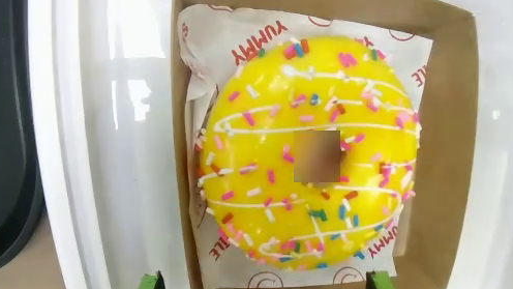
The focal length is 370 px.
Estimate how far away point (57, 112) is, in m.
0.12
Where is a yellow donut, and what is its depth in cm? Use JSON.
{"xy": [325, 82], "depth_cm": 12.3}
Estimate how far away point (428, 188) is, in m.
0.17
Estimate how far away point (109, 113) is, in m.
0.14
